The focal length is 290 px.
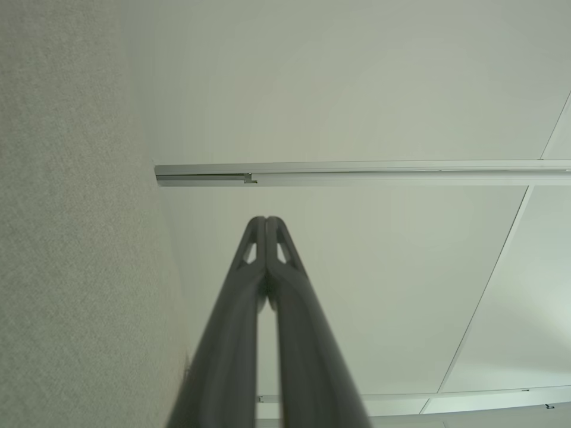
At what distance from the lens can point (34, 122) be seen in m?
0.187

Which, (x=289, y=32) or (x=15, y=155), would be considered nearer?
(x=15, y=155)

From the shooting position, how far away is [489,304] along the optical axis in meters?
1.067

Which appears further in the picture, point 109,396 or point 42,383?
point 109,396

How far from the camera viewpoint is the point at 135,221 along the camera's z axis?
1.109ft

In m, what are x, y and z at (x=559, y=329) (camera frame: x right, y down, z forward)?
(1.086, 0.457, 1.158)

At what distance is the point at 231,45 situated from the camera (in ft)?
2.015

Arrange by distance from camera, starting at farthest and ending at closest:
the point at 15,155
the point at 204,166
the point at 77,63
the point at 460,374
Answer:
the point at 460,374, the point at 204,166, the point at 77,63, the point at 15,155

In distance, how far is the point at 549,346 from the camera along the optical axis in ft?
3.990

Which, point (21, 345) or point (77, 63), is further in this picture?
point (77, 63)

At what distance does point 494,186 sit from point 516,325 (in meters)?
0.665

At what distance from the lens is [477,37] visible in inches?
24.38

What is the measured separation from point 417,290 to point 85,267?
3.345 feet

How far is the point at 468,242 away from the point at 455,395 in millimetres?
912

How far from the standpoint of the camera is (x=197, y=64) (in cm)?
62.9

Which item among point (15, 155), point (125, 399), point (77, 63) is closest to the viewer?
point (15, 155)

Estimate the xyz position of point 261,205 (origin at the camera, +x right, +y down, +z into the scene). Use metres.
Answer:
(-0.068, -0.025, 0.829)

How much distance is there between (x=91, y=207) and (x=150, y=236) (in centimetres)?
13.3

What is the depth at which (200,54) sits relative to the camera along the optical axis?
0.620 metres

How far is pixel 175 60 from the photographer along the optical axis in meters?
0.623

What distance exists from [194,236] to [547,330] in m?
1.398

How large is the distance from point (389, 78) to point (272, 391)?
1280mm

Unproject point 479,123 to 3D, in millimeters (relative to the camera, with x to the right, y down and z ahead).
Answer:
(480, -225, 722)
